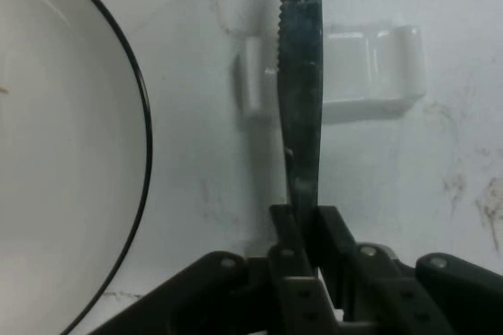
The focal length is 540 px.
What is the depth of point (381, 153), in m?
0.230
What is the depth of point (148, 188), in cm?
22.8
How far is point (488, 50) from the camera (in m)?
0.236
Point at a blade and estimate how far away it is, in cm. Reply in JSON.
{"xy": [299, 77], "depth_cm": 18.0}
